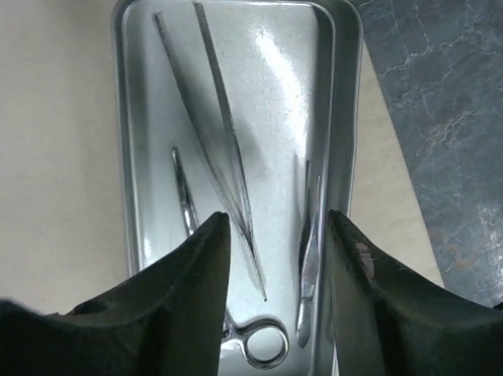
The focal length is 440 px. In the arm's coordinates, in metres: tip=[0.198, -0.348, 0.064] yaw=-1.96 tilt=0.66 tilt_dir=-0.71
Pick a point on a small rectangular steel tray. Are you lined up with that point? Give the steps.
Small rectangular steel tray: pixel (286, 34)
Going straight down, the gripper lands at: (251, 181)
Gap right in the image ~ 0.015 m
Gap up in the image ~ 0.063 m
Image right, in the arm's axes = (cos(yaw), sin(yaw)) = (cos(-1.96), sin(-1.96)) = (-0.379, -0.925)
Image up, in the arm's axes = (-sin(yaw), cos(yaw)) = (0.925, -0.379)
Move = gap right * image right + gap up * image up = 0.015 * (-0.379, -0.925) + 0.063 * (0.925, -0.379) = (0.053, -0.038) m
Goal = tip + move = (0.198, -0.348) + (0.053, -0.038) = (0.251, -0.386) m
Length of the move = sqrt(0.053**2 + (-0.038)**2) = 0.065 m
Lined up (within 0.02 m)? 0.065 >= 0.02, so no
